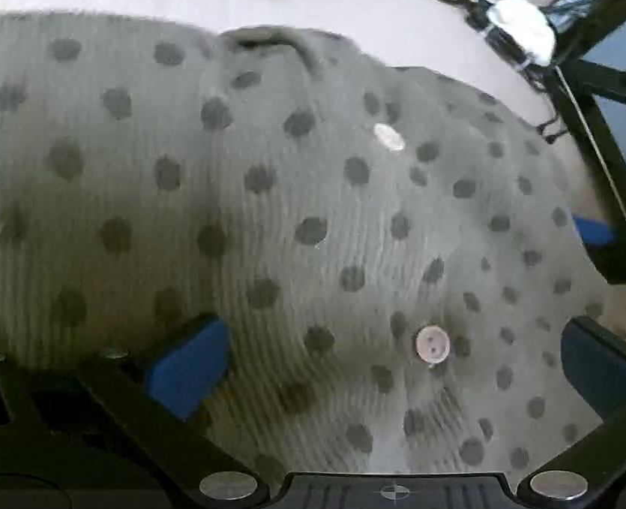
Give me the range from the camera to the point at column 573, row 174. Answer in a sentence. The depth is 434 mm.
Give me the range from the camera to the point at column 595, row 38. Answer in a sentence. The depth is 455 mm.
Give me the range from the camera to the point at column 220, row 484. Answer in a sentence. The depth is 67 mm.
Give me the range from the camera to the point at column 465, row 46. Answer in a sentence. The depth is 421 mm.
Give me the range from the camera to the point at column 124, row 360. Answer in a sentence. The depth is 100 mm.
